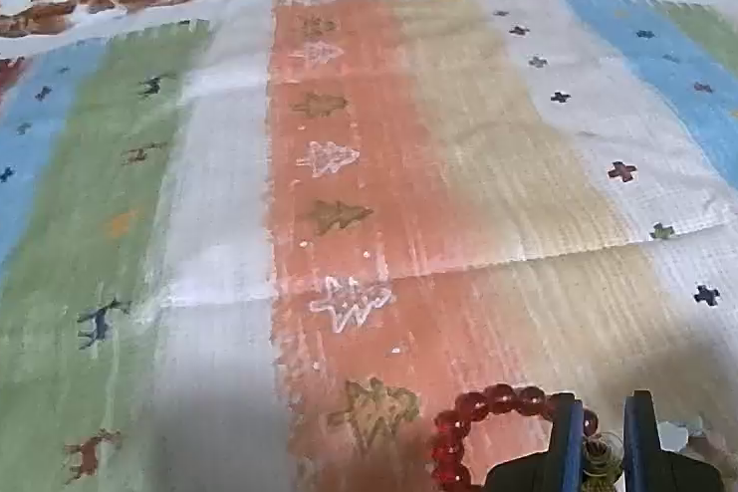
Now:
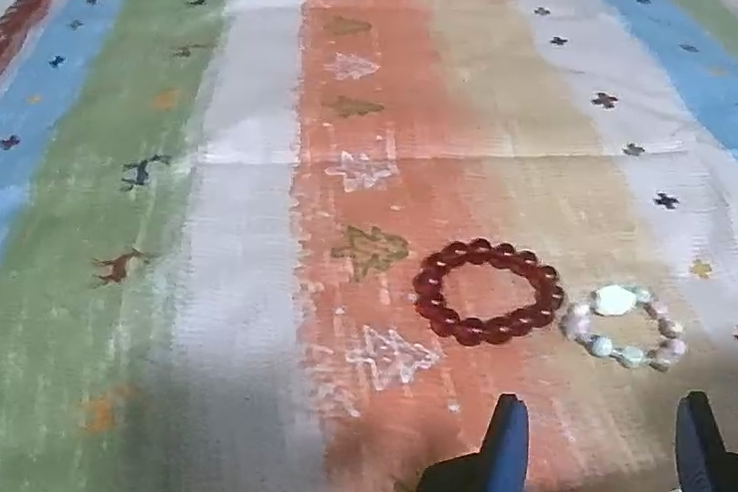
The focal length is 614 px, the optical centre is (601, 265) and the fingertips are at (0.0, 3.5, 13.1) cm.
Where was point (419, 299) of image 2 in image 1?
[439, 470]
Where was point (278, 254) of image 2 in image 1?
[267, 426]
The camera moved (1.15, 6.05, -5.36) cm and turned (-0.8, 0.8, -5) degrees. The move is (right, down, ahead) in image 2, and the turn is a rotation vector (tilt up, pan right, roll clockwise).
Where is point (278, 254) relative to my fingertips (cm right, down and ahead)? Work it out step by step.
In image 1: (267, 426)
Lens distortion: too large to triangulate
Depth ≈ 28.5 cm
Right of the camera ≈ -16.6 cm
Down from the camera ≈ -0.6 cm
From the fingertips = (right, down, depth) - fingertips = (-16.6, -0.6, 28.5) - (0.0, 3.5, 13.1) = (-16.6, -4.1, 15.4) cm
If I closed now, would that point be between the fingertips? no
